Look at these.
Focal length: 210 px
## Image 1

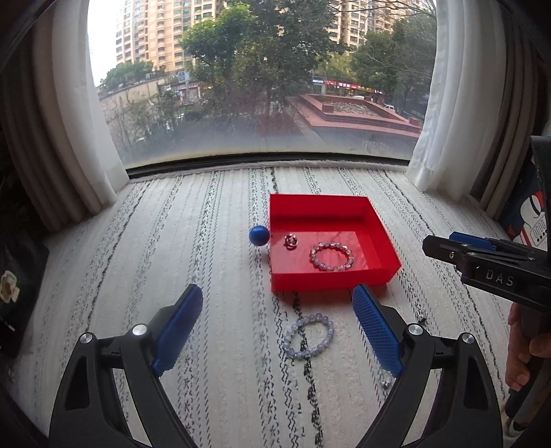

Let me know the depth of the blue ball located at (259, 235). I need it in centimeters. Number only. 33.4
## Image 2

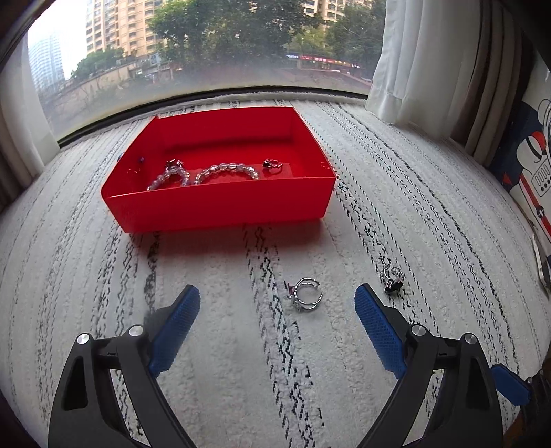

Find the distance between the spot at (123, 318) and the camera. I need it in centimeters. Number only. 12.7
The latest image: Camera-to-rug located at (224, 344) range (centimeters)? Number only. 12.7
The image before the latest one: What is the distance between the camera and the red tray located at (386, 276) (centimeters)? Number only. 29.4
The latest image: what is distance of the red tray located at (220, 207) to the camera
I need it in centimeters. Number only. 16.7
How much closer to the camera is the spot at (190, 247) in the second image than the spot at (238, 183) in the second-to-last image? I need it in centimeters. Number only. 34.4
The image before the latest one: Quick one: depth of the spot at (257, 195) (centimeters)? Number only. 48.6
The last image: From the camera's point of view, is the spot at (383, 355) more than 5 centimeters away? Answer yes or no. yes
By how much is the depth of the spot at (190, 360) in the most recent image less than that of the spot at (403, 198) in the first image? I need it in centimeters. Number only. 38.8
